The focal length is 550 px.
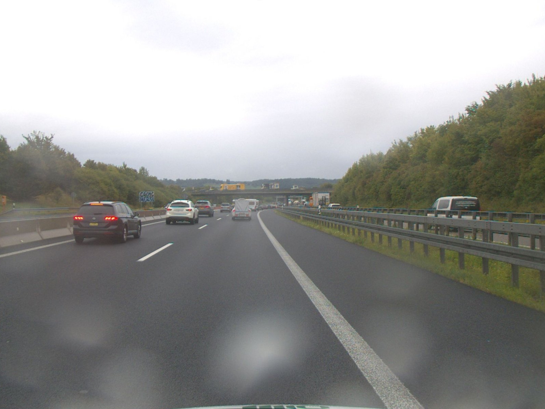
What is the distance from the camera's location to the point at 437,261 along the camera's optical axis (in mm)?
14115

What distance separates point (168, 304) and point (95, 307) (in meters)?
1.07

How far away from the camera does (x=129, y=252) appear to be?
54.8ft

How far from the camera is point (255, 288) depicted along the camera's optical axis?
9906 mm

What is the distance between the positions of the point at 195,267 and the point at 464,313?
6.85 m

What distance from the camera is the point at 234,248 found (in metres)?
18.2

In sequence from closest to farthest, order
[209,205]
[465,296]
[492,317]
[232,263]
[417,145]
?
1. [492,317]
2. [465,296]
3. [232,263]
4. [209,205]
5. [417,145]

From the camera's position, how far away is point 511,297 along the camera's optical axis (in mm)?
9567

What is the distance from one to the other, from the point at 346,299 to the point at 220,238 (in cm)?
1507

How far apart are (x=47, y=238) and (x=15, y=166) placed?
54254mm

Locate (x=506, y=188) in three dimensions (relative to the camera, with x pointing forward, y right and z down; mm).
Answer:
(46259, 19428, -1261)

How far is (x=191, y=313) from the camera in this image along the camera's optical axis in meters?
7.67

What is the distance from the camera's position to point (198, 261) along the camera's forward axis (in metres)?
14.0

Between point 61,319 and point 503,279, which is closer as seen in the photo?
point 61,319

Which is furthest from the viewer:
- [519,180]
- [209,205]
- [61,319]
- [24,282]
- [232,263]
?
[209,205]

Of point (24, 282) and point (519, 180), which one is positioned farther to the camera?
point (519, 180)

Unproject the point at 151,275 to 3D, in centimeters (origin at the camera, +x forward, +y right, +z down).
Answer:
(1148, -255, 141)

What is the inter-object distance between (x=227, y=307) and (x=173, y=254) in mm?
8285

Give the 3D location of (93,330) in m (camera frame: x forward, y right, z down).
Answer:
(6.58, -2.16, 1.44)

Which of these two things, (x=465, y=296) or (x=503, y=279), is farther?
(x=503, y=279)

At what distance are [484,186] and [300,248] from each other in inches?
1428

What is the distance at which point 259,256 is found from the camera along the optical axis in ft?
52.1

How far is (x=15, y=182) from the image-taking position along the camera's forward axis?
69.2 meters
